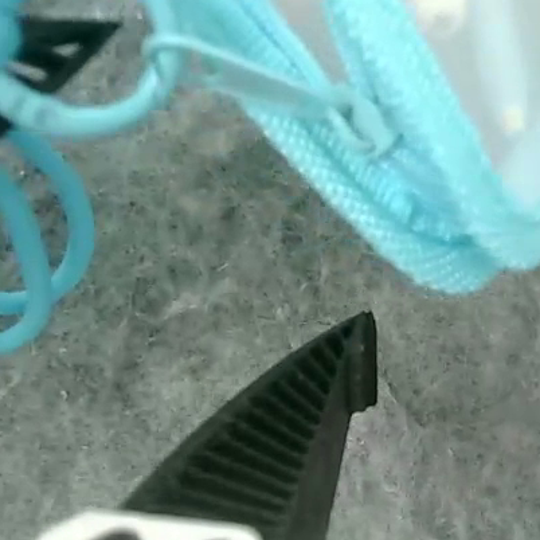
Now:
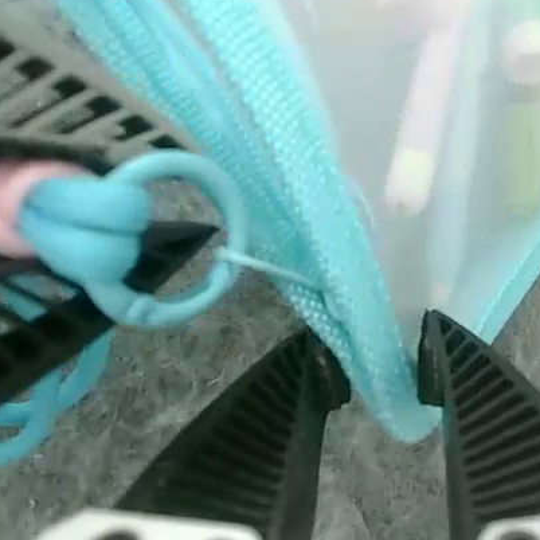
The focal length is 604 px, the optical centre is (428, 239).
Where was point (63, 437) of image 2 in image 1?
[84, 330]
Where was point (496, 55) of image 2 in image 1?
out of view
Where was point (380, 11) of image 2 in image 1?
out of view
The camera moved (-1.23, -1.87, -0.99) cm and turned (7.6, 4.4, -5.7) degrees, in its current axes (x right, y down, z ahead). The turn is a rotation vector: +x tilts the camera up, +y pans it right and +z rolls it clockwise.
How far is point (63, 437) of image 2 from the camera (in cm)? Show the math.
Same point in image 1: (84, 330)
Lens distortion: small
Without the rotation = (84, 330) rotated by (-7.6, -4.4, 5.7) degrees = (-3, 381)
Parallax in x = -3 - 63 = -66 px
Pixels from centre = -3 - 428 = -431 px
Depth = (focal length × move right - pixels from centre × move ahead) / parallax = (604 × (-1.23) - (-431) × (-0.99)) / (-66) = (-742.92 - 426.69) / (-66) = -1169.61 / (-66) = 17.7 cm
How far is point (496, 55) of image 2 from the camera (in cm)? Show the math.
Same point in image 1: out of view, so can't triangulate
Depth ≈ 22.4 cm
